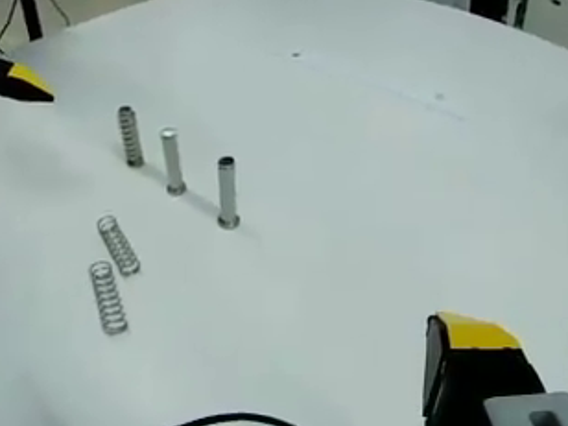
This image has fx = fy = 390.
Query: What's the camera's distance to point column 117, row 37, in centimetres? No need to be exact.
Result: around 60 cm
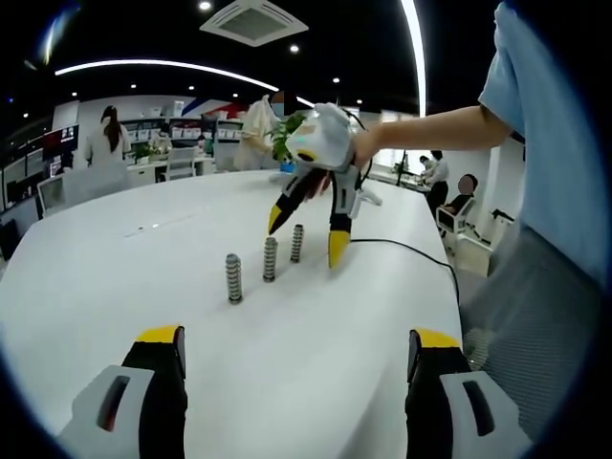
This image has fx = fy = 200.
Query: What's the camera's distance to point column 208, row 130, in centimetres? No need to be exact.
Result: around 354 cm
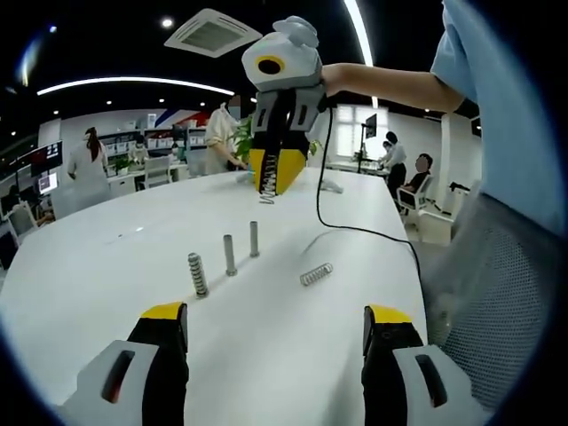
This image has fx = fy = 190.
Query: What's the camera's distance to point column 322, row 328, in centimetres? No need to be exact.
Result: around 16 cm
